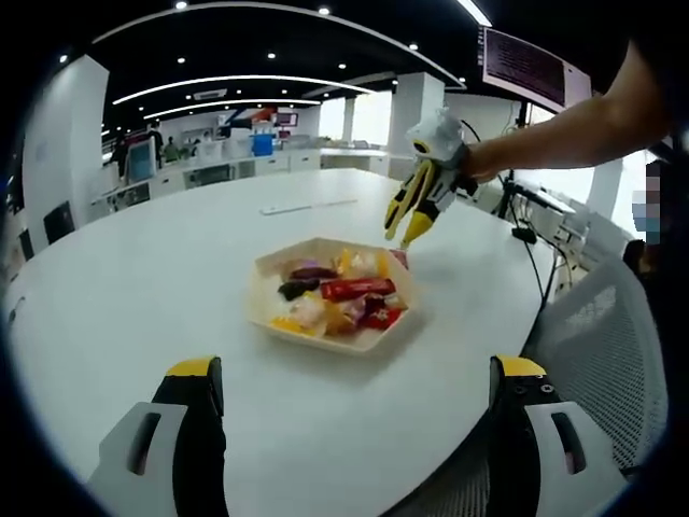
Which of the white worktop at (163, 269) or the surface at (264, 366) is the shorter distance from the camera? surface at (264, 366)
the surface at (202, 137) vs the tray at (261, 303), which is further away surface at (202, 137)
Which of the long red bar at (357, 289) and the surface at (476, 220) is the camera farther from? surface at (476, 220)
